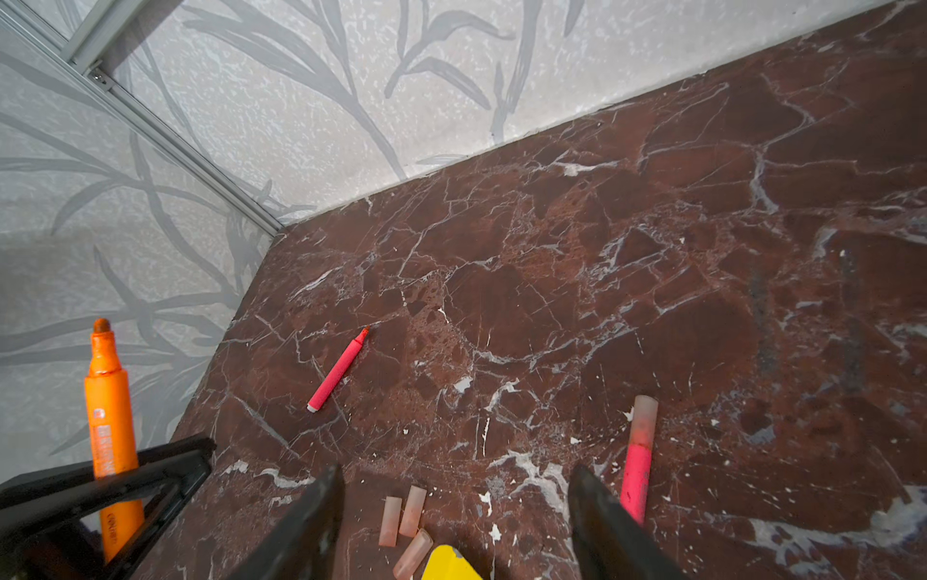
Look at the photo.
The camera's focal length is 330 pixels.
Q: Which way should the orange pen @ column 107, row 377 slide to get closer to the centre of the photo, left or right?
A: Right
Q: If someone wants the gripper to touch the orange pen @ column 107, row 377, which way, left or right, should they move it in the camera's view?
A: Left
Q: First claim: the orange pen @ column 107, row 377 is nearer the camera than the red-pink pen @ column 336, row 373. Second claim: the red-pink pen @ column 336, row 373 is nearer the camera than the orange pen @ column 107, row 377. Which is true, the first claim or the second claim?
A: The first claim
